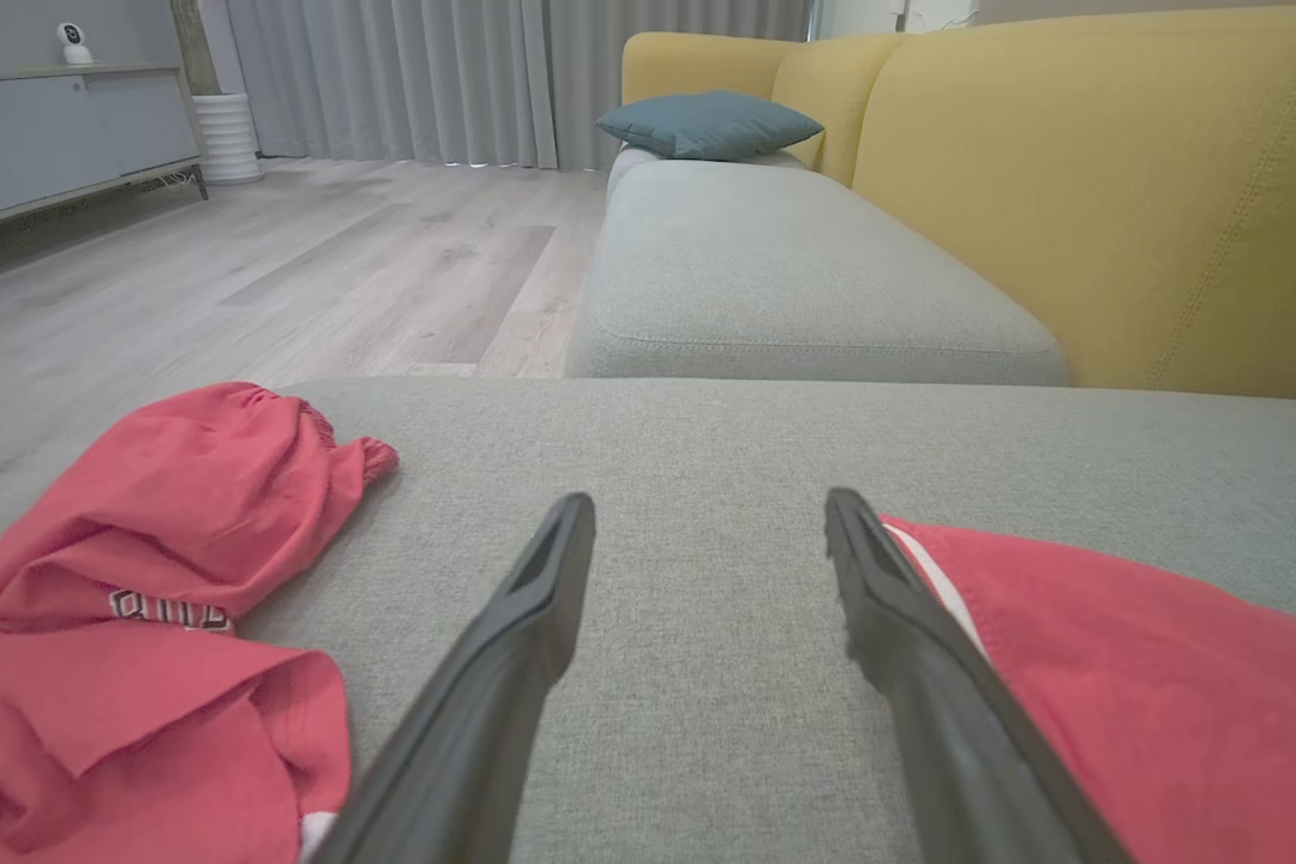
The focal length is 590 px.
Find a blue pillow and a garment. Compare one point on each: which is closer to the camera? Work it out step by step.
Blue pillow: pixel (707, 121), depth ≈ 153.4 cm
Garment: pixel (1138, 697), depth ≈ 17.6 cm
Comparison: 17.6 < 153.4
Closer: garment
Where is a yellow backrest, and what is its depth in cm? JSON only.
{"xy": [1138, 180], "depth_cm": 61.0}
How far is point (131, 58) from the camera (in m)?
2.241
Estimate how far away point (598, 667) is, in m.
0.216
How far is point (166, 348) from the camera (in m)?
1.220
